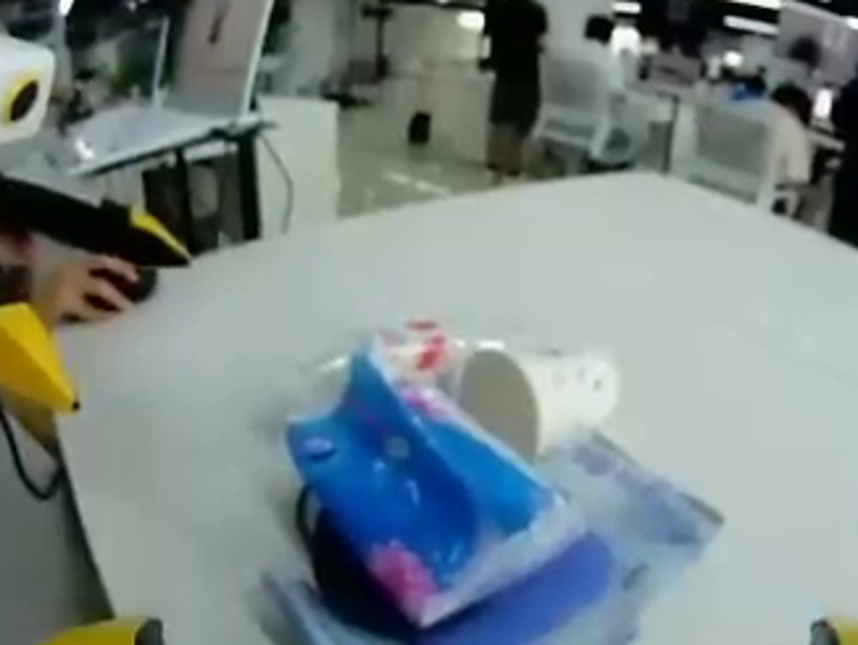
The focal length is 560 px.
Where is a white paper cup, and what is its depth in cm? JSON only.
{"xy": [538, 401], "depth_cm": 29.9}
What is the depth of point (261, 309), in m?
0.486
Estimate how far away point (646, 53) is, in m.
3.138
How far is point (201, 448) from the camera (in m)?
0.325
